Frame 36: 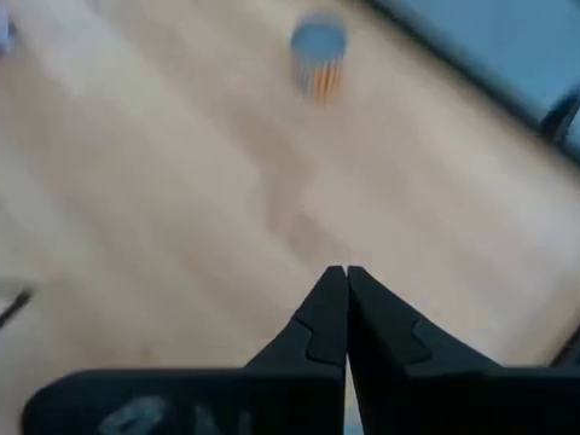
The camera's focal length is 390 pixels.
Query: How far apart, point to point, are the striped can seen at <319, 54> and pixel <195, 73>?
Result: 6.5 in
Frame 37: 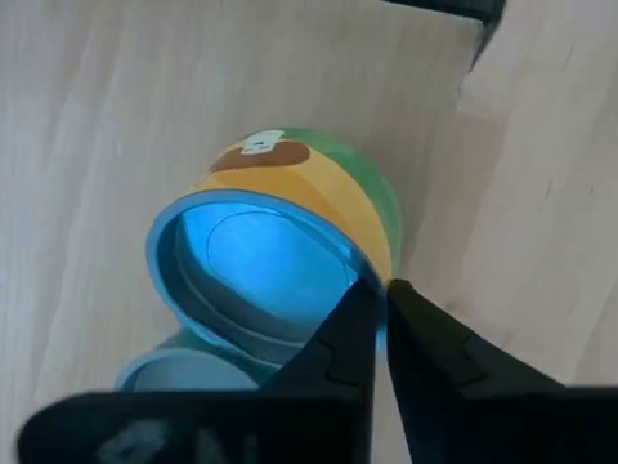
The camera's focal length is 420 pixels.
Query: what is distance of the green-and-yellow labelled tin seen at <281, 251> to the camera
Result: 4.4 in
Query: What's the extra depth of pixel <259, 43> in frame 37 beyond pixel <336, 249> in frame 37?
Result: 1.4 in
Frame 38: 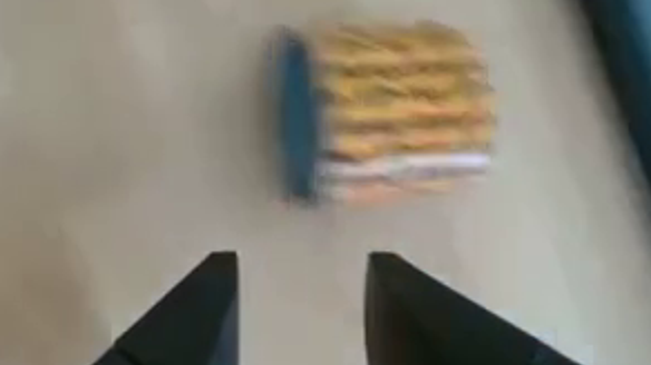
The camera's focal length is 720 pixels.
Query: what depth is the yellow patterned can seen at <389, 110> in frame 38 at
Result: 9.5 in
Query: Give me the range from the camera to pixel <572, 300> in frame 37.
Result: 10.2 in
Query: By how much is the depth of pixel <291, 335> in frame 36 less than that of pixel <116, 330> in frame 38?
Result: 7.7 in
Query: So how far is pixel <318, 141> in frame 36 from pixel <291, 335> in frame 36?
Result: 16.3 in
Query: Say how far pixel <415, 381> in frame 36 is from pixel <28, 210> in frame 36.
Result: 20.3 in
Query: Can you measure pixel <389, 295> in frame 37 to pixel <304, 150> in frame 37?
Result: 1.6 in
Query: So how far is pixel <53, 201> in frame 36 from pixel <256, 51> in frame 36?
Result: 11.8 in
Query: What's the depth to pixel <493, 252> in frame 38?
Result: 12.7 in
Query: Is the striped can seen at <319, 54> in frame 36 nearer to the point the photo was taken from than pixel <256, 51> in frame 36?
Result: yep
